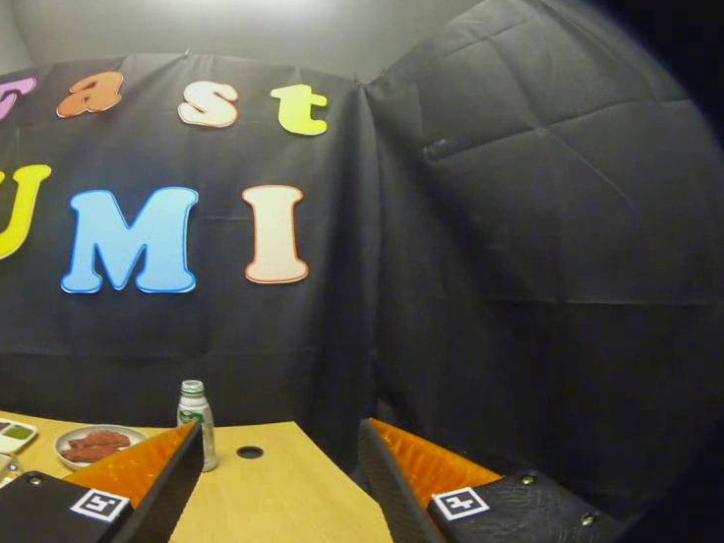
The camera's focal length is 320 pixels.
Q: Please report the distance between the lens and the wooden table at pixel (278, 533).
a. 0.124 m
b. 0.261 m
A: b
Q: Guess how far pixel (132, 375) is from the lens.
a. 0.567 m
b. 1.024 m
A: a
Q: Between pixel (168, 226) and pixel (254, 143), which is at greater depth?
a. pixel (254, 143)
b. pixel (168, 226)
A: a
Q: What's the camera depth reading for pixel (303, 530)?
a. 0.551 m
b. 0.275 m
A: b
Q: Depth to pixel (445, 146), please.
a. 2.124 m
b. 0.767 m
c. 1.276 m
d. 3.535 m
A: b
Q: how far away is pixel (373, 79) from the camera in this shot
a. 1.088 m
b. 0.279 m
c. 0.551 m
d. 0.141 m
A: a
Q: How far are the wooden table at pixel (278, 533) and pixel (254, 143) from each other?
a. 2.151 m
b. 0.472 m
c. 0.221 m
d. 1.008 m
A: d
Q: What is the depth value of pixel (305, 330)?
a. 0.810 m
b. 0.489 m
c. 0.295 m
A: a
